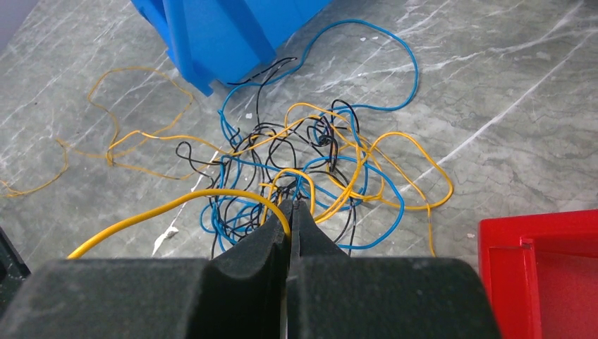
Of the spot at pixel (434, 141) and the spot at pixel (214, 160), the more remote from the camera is the spot at pixel (214, 160).
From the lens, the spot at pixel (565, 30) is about 21.1 cm away.
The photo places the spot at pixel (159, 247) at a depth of 27.3 cm.
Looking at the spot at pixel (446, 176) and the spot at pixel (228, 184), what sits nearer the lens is the spot at pixel (446, 176).
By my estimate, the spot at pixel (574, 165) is 18.6 cm from the camera.
